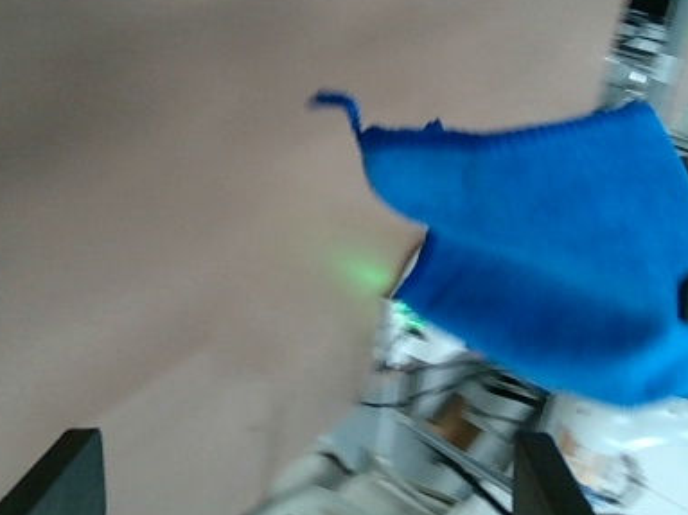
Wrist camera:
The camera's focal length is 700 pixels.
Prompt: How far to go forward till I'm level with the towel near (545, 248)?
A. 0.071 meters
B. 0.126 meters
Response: B.

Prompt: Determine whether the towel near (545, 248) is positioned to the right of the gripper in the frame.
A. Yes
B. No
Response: A.

